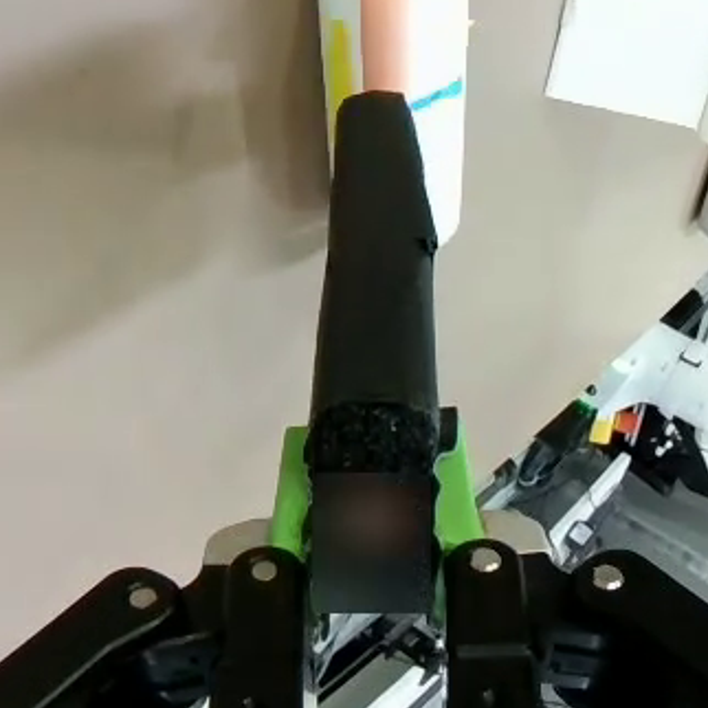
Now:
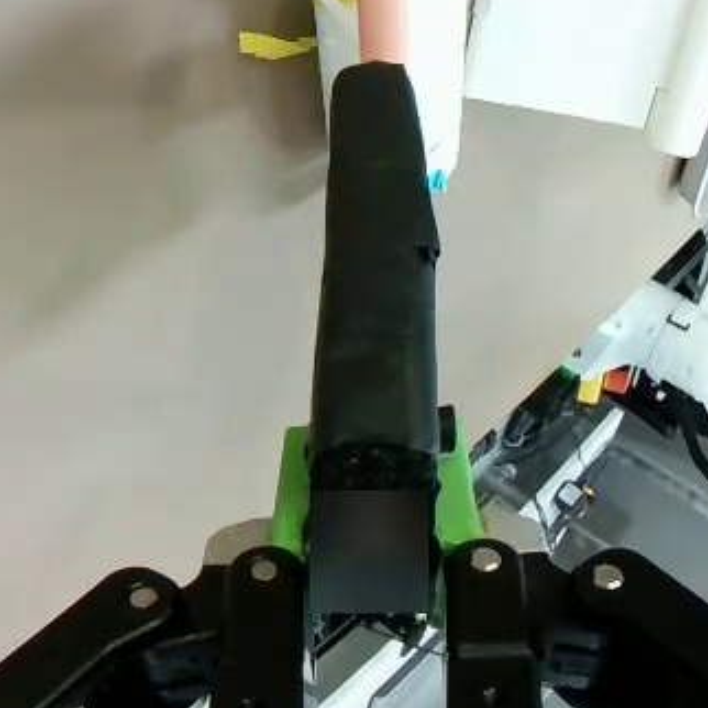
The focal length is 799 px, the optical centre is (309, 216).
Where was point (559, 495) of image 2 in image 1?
[570, 535]
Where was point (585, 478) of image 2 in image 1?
[595, 519]
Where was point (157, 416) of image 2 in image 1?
[298, 355]
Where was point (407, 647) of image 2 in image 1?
[427, 674]
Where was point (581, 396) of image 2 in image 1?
[593, 436]
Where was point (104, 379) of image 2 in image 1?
[268, 308]
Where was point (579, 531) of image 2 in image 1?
hidden
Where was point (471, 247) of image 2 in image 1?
[539, 243]
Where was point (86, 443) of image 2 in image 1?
[243, 371]
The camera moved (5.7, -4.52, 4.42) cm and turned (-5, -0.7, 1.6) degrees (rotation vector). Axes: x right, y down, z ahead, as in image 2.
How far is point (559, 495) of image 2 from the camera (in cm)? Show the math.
Match in image 1: (570, 535)
Lens distortion: too large to triangulate
Estimated depth ≈ 123.6 cm
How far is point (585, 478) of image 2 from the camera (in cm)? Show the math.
Match in image 1: (595, 519)
Lens distortion: too large to triangulate
Estimated depth ≈ 133.6 cm
